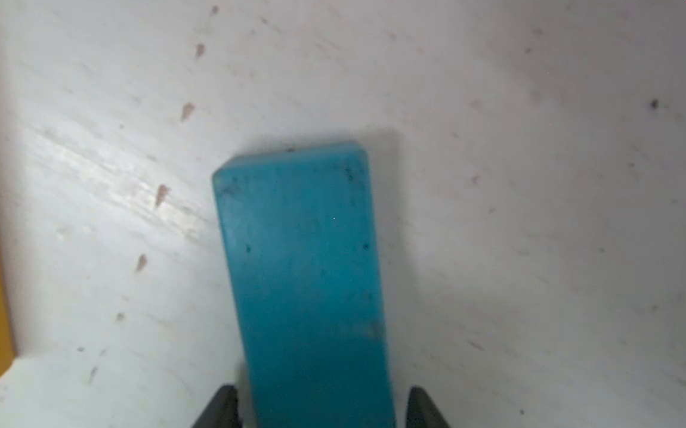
Work out how far the blue bar seen at 308,290 is from the camera's viewpoint. Use inches. Digits only.
3.1
Give the depth of the spot at pixel 526,347 relative to the camera. Use inches. Digits only.
4.1
How far is the spot at pixel 108,411 to the spot at pixel 219,41? Use inches. Digits only.
3.5
camera to the spot at pixel 52,297 distance pls
Use inches. Digits only.
3.5
Distance of the spot at pixel 219,41 from the lens? Use inches. Digits only.
3.1
